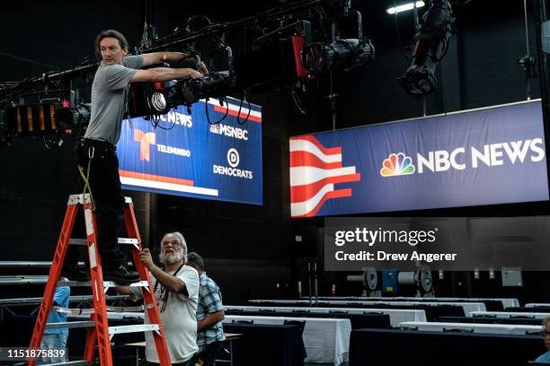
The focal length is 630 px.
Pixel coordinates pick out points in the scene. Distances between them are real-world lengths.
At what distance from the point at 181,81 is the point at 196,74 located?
17.7 ft

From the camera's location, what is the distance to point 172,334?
3225 mm

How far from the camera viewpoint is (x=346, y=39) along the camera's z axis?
272 inches

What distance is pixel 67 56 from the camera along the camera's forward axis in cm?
1155

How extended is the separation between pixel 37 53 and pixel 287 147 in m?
7.39

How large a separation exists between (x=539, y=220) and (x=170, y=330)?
1180 centimetres

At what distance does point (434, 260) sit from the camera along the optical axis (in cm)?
1390

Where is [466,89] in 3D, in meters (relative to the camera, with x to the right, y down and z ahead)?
(4.68, -2.29, 15.29)

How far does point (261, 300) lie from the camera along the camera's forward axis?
13773 millimetres

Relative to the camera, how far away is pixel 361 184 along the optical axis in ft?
47.2

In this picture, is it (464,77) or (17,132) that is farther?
(464,77)

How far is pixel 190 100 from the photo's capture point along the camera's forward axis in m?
8.34

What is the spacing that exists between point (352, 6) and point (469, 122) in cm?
448

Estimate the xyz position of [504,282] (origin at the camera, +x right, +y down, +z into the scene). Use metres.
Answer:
(5.42, 2.34, 14.81)

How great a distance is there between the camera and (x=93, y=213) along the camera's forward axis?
272 cm

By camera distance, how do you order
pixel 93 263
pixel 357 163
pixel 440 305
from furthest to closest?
pixel 357 163 → pixel 440 305 → pixel 93 263

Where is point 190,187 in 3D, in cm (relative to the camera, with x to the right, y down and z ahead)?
(-162, 10, 1212)

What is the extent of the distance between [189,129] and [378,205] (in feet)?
15.4

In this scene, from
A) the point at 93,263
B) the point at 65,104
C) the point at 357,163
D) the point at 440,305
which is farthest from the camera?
the point at 357,163

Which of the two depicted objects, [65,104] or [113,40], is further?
[65,104]

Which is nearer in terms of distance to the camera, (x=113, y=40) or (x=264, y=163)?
(x=113, y=40)

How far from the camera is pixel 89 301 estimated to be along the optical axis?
9953mm

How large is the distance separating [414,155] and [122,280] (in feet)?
38.3
